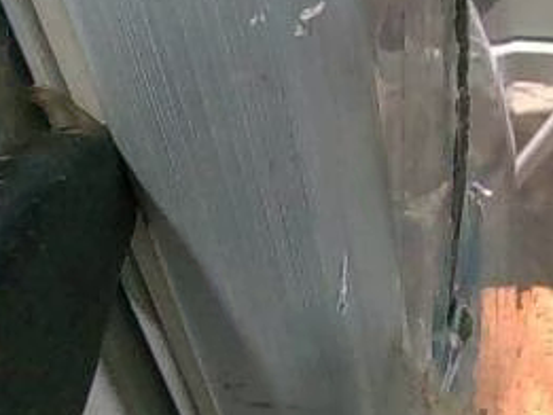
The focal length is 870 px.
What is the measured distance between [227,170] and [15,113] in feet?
0.078

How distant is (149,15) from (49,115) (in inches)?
0.77

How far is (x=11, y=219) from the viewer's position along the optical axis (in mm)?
76

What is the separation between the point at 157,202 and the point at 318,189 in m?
0.019

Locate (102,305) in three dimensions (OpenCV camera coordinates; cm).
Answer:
(-1.7, 1.0, 9.0)

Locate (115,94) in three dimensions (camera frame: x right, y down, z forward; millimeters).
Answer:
(-16, -12, 89)

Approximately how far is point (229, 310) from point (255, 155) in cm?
2.6

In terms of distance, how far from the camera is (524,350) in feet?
2.607

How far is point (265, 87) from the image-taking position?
0.281ft

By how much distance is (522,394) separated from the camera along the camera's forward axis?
0.764 m

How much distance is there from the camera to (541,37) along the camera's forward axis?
0.799 m

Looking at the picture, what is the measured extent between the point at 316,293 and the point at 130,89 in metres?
0.033

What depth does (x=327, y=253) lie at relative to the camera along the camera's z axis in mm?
99

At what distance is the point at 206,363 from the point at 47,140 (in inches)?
1.71

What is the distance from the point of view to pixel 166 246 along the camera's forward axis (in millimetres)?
104

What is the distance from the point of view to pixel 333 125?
0.291 feet

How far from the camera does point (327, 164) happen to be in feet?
0.300

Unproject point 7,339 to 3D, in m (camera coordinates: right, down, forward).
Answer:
(-0.021, 0.010, 0.071)
